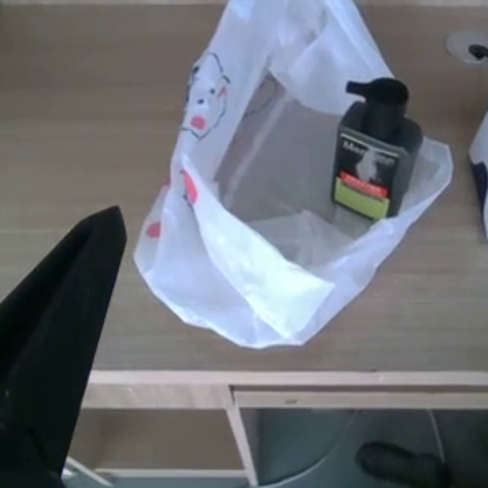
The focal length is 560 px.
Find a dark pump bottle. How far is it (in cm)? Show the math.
Position in the image: (379, 136)
Edges: (338, 140), (416, 155)
Span in pixels = √((416 − 338)² + (155 − 140)²) = 79 px
Actual span ≈ 6.2 cm
Depth = focal length × actual span ÷ span in pixels = 560 × 6.2 ÷ 79 = 43.9 cm
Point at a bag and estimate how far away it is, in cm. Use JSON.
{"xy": [258, 258], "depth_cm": 36.9}
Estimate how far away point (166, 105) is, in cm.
58.1
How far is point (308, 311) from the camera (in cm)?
38.4
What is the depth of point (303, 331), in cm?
40.6
